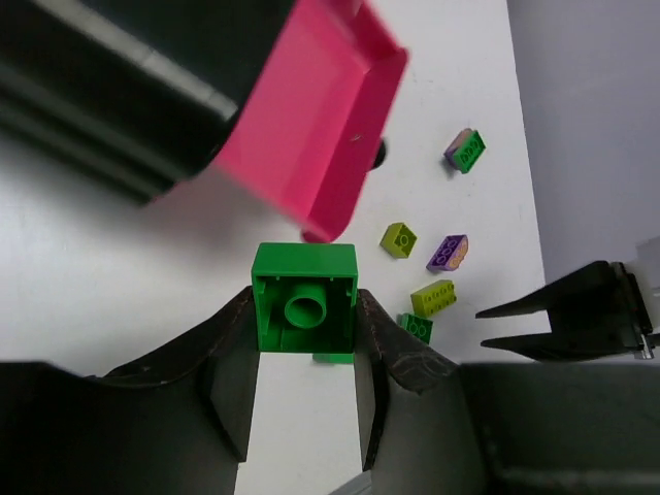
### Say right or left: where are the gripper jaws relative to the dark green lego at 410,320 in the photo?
Left.

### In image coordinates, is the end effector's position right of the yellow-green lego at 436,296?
No.

